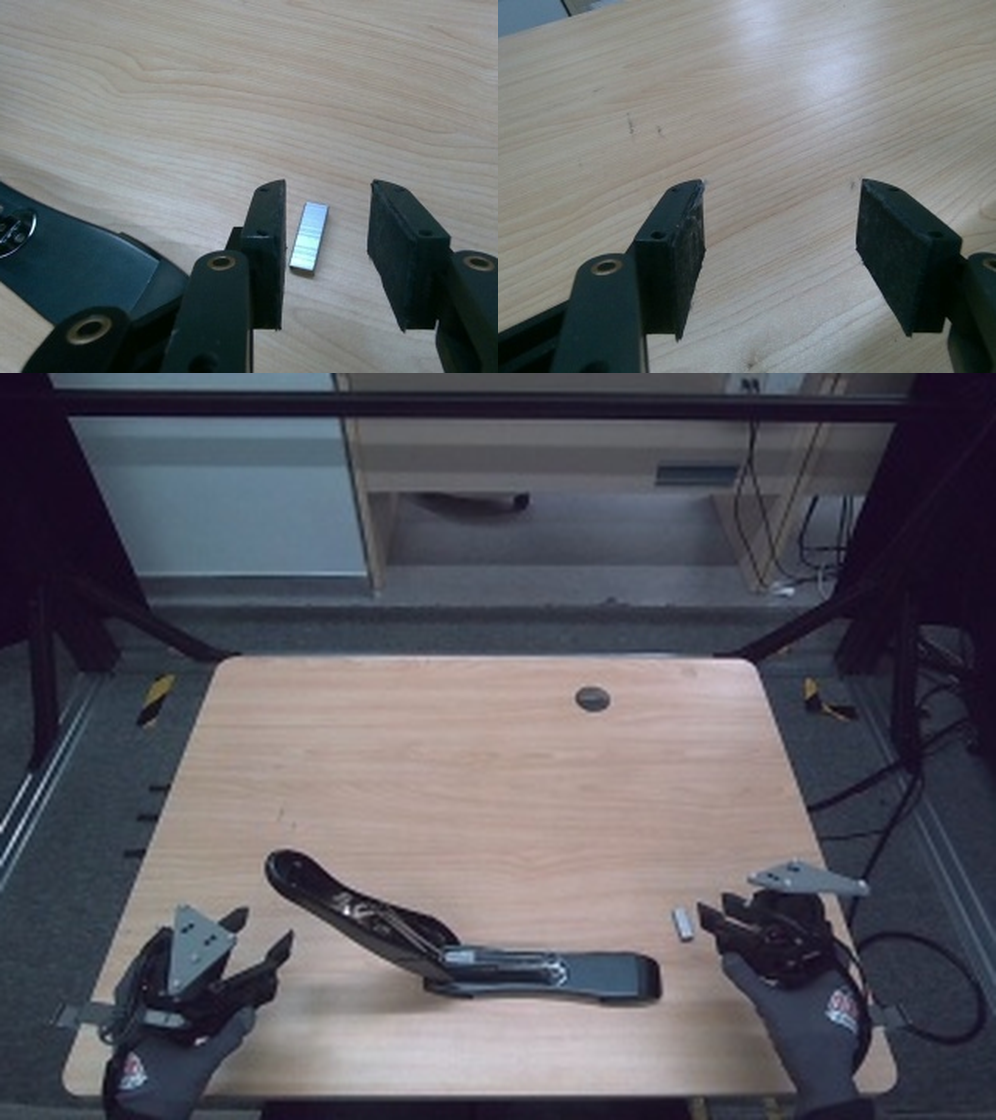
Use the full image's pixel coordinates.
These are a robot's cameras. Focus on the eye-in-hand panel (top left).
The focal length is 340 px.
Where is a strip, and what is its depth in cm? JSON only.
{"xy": [310, 236], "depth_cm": 16.8}
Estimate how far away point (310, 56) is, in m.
0.24
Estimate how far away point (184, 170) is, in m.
0.20
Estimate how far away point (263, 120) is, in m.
0.22
